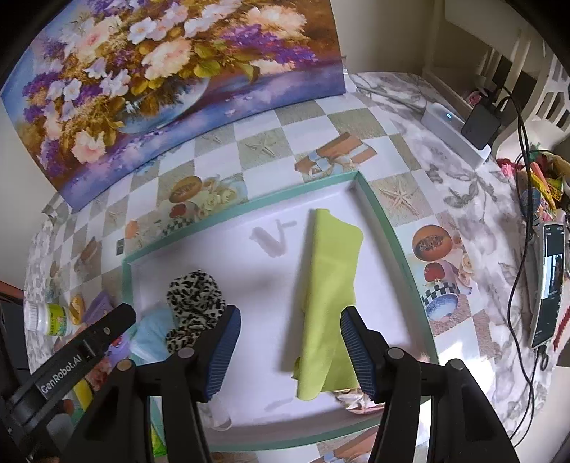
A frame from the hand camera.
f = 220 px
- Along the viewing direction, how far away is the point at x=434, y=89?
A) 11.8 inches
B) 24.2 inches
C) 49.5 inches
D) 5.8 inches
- A
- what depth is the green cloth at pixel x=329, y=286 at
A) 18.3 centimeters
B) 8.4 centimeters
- A
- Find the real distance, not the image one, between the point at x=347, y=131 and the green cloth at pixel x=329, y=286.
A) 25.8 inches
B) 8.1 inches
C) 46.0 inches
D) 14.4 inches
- B
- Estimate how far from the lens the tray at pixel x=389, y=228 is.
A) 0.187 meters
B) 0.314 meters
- A
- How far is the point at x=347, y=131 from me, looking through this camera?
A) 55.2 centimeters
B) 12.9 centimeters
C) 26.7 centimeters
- C
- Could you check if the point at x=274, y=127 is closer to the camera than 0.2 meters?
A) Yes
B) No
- B
